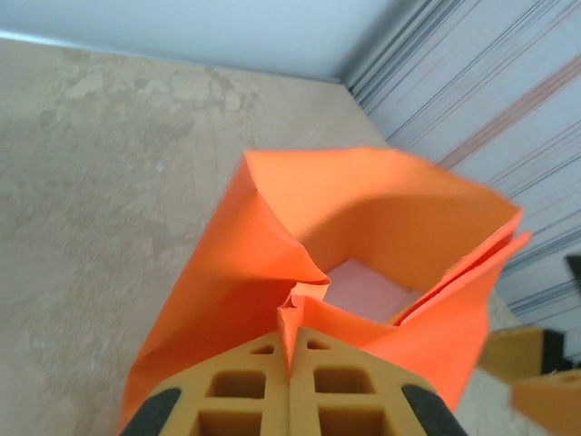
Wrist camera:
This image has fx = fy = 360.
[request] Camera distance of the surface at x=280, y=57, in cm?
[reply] From the lens, the surface at x=280, y=57 is about 66.4cm away.
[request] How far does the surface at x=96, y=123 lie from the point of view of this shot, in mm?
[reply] Looking through the camera, the surface at x=96, y=123 is about 323mm away.
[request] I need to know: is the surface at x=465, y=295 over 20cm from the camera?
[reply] no
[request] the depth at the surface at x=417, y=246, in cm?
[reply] Seen from the camera, the surface at x=417, y=246 lies at a depth of 18.2cm.
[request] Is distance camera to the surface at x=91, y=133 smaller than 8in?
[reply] no
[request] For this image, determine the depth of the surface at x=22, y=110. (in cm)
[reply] The surface at x=22, y=110 is at a depth of 28.8cm.
